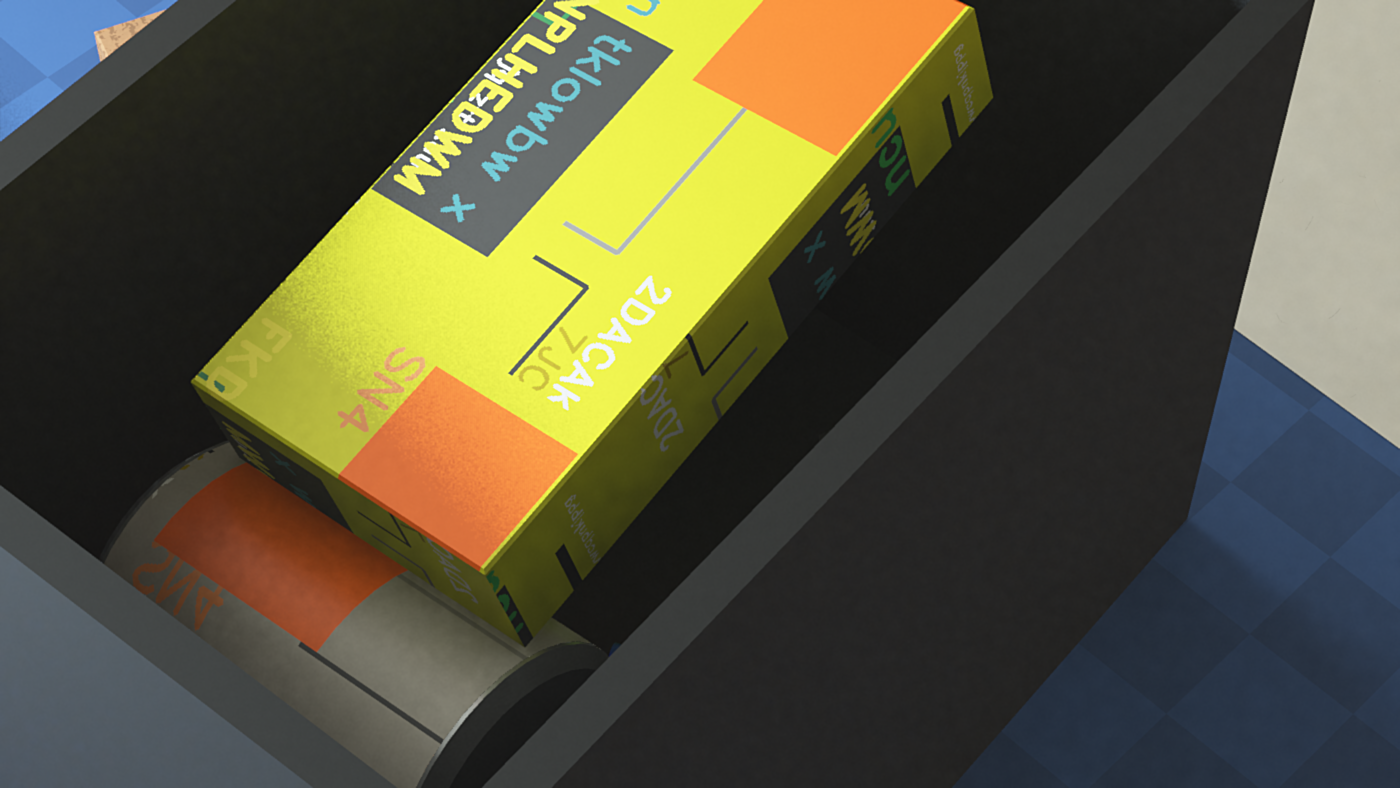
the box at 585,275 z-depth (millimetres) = 689
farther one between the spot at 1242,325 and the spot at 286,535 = spot at 1242,325
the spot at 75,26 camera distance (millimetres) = 1009
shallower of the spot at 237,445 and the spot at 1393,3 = spot at 237,445
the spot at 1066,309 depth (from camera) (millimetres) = 700
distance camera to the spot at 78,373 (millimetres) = 749
